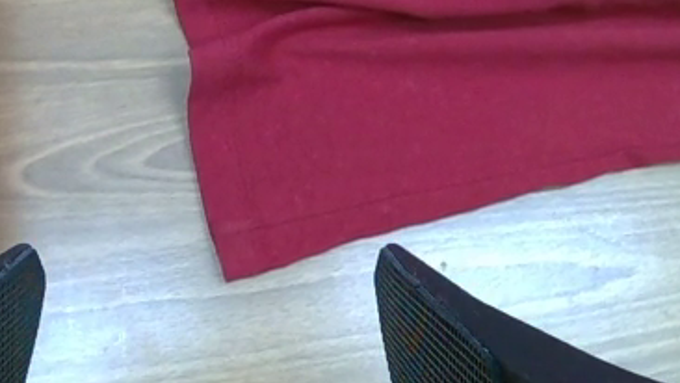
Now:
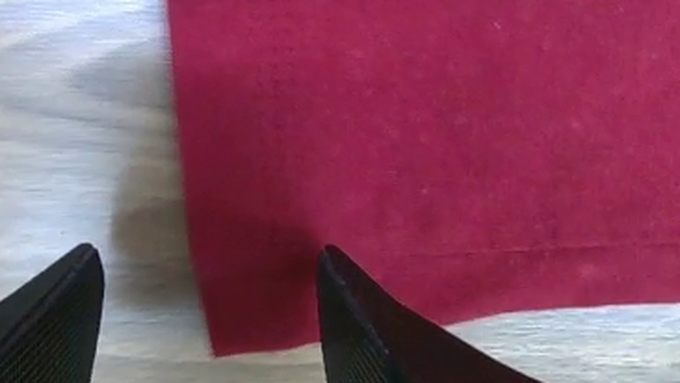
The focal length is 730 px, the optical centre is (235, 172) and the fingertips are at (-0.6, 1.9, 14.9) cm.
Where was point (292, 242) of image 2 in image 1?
[254, 219]
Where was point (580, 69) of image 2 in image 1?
[357, 130]
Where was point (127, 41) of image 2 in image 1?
[170, 143]
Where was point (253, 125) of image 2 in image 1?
[229, 167]
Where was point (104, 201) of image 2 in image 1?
[162, 215]
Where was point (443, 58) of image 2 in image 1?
[301, 131]
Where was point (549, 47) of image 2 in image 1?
[343, 123]
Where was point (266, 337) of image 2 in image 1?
[248, 270]
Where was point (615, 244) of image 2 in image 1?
[394, 197]
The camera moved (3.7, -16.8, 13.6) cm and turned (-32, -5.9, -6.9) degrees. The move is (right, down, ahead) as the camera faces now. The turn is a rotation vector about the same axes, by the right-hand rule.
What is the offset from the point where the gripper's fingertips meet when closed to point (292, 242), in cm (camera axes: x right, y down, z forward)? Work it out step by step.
Same point in image 1: (254, 219)
Lens distortion: small
Corrected for the turn = (254, 219) rotated by (32, 5.9, 6.9) degrees = (360, -215)
Disparity in y = -215 - 242 = -457 px
Pixels from centre = -215 - 172 = -387 px
Depth = (focal length * move down - pixels from centre * move ahead) / disparity = (730 * (-16.8) - (-387) * 13.6) / (-457) = (-12264 - (-5263.2)) / (-457) = -7000.8 / (-457) = 15.3 cm
Right of the camera = (x - centre x) * depth / focal length = (292 - 235) * 15.3 / 730 = 1.2 cm
Down from the camera = (y - centre y) * depth / focal length = (242 - 172) * 15.3 / 730 = 1.5 cm
Offset = (right, down, depth) - fingertips = (1.2, 1.5, 15.3) - (-0.6, 1.9, 14.9) = (1.8, -0.4, 0.4) cm
Between the fingers? maybe
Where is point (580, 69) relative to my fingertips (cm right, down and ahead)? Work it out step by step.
Same point in image 1: (357, 130)
Lens distortion: small
Corrected for the turn = (357, 130) rotated by (32, 5.9, 6.9) degrees = (508, -325)
Disparity in y = -325 - 69 = -394 px
Pixels from centre = -325 - 172 = -497 px
Depth = (focal length * move down - pixels from centre * move ahead) / disparity = (730 * (-16.8) - (-497) * 13.6) / (-394) = (-12264 - (-6759.2)) / (-394) = -5504.8 / (-394) = 14.0 cm
Right of the camera = (x - centre x) * depth / focal length = (580 - 235) * 14.0 / 730 = 6.6 cm
Down from the camera = (y - centre y) * depth / focal length = (69 - 172) * 14.0 / 730 = -2.0 cm
Offset = (right, down, depth) - fingertips = (6.6, -2.0, 14.0) - (-0.6, 1.9, 14.9) = (7.2, -3.9, -0.9) cm
Between the fingers? no
